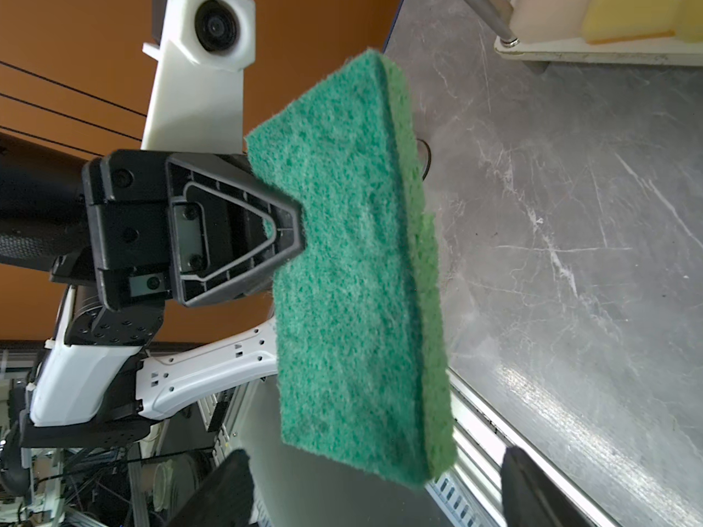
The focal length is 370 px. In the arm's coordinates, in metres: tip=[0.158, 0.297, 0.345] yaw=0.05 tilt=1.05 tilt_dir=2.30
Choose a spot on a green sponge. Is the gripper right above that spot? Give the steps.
Green sponge: at (364, 385)
Spot straight below the gripper: (394, 460)
Gap right in the picture ≈ -0.009 m
Gap up in the picture ≈ 0.018 m
Picture right, in the arm's axes = (cos(yaw), sin(yaw)) = (cos(0.05), sin(0.05)) = (0.999, 0.050)
Picture up, in the arm's axes = (-sin(yaw), cos(yaw)) = (-0.050, 0.999)
Move = gap right × picture right + gap up × picture up = -0.009 × (0.999, 0.050) + 0.018 × (-0.050, 0.999) = (-0.010, 0.018) m
Goal = tip + move = (0.158, 0.297) + (-0.010, 0.018) = (0.148, 0.315) m
Distance to move = √((-0.010)² + 0.018²) = 0.021 m
Lined up (within 0.02 m)? 0.021 ≥ 0.02, so no
